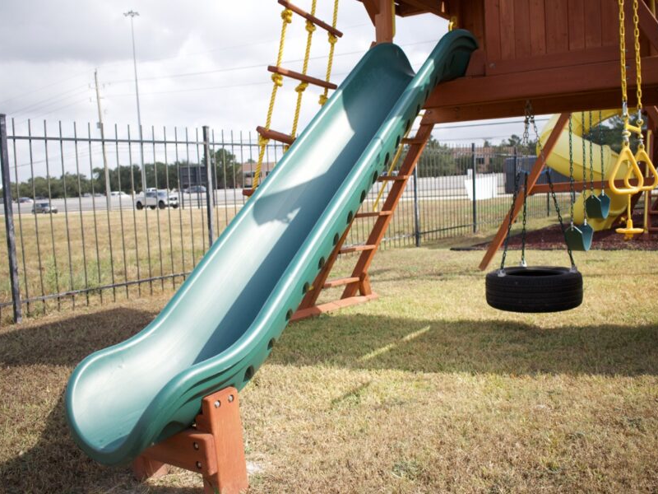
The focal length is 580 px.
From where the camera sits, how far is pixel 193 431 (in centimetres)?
263

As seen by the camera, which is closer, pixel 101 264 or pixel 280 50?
pixel 280 50

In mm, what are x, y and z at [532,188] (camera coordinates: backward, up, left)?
(-8075, 812, -2811)

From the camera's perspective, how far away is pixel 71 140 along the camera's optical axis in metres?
7.06

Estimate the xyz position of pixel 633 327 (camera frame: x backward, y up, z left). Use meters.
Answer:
(-5.07, -0.70, -2.64)

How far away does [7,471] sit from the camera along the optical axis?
2975mm

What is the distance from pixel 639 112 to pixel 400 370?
7.69 feet

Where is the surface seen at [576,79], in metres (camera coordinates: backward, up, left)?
(-4.56, 1.31, -1.93)

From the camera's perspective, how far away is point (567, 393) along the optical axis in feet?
11.8

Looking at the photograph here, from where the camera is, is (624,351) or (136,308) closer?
(624,351)

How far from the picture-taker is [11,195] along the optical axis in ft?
21.4

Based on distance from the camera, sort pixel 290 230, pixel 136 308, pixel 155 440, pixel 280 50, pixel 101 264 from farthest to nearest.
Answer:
pixel 101 264
pixel 136 308
pixel 280 50
pixel 290 230
pixel 155 440

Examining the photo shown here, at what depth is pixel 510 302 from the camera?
4189 mm

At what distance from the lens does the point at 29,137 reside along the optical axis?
6.65 meters

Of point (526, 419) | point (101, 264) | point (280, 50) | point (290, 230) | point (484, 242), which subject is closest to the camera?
point (526, 419)

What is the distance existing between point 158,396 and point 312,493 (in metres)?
0.83

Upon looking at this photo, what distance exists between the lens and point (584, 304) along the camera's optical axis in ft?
20.1

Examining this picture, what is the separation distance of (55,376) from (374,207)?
12.3 ft

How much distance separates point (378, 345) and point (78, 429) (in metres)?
2.81

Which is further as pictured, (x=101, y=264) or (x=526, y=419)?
(x=101, y=264)

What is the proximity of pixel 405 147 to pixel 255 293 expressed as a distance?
10538 millimetres

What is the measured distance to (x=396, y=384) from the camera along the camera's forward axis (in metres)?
3.93

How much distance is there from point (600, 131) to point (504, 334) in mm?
4909
